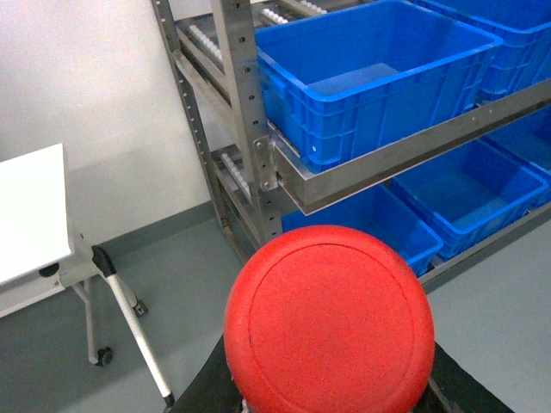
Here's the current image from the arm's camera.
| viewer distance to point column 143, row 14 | 114 cm |
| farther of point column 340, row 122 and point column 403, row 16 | point column 403, row 16 |
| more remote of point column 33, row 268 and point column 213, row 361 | point column 33, row 268 |
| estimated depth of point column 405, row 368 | 6 cm |
